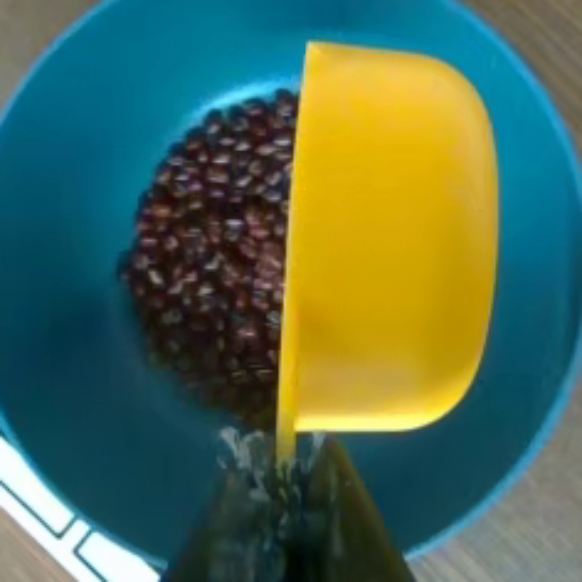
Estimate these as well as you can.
how long the yellow scoop in real life
Answer: close to 4.8 cm
Can you tell me whether the yellow scoop or the blue bowl is closer to the camera?
Answer: I'd say the yellow scoop.
Estimate the real-world distance between the blue bowl seen at 188,45 and the white scale seen at 99,563.
Answer: Approximately 18.9 cm.
